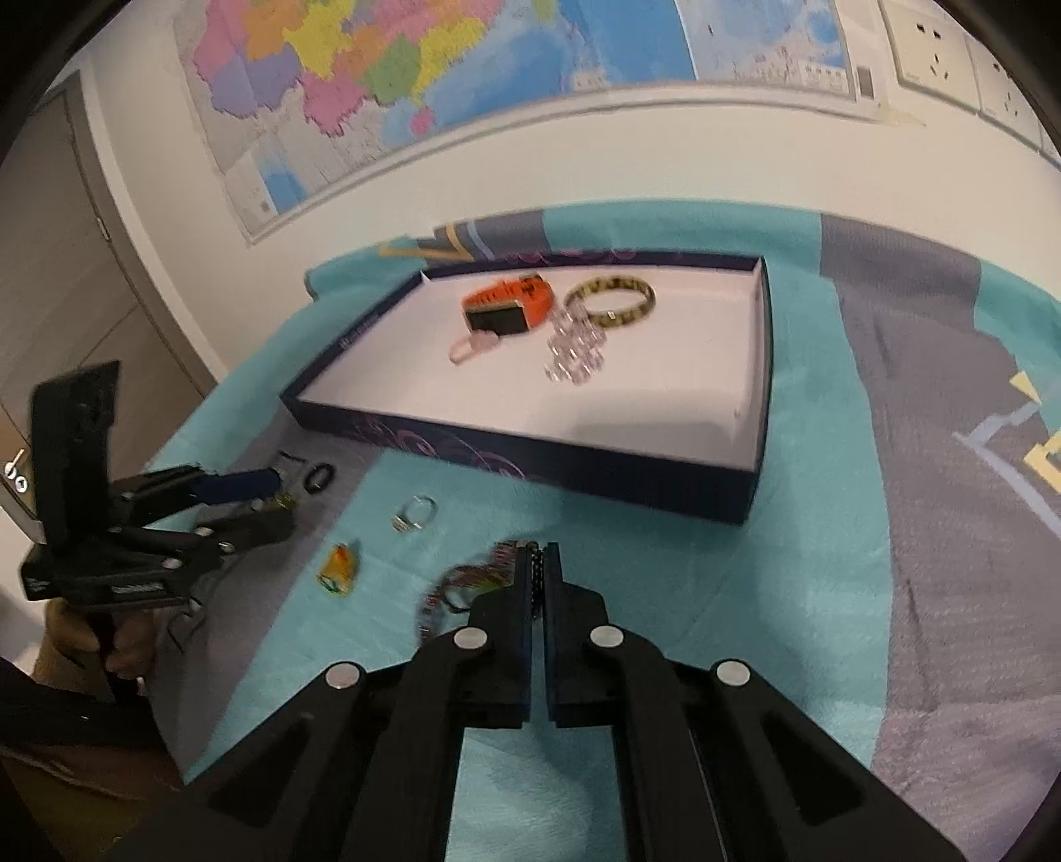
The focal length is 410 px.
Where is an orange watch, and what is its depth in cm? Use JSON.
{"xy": [510, 306], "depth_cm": 25.0}
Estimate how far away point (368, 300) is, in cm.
44.5
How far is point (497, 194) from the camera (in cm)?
35.9
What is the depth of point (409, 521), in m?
0.185
